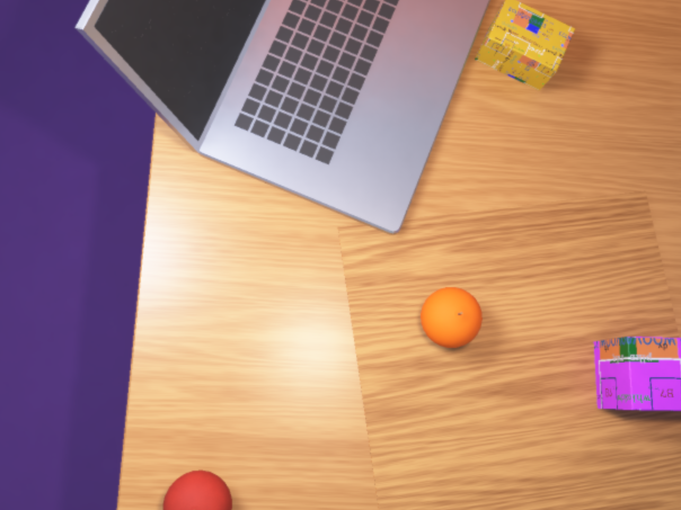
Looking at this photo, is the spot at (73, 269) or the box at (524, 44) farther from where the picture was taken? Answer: spot at (73, 269)
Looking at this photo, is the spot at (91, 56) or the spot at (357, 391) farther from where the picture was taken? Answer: spot at (91, 56)
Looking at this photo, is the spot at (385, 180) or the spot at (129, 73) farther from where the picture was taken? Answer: spot at (385, 180)
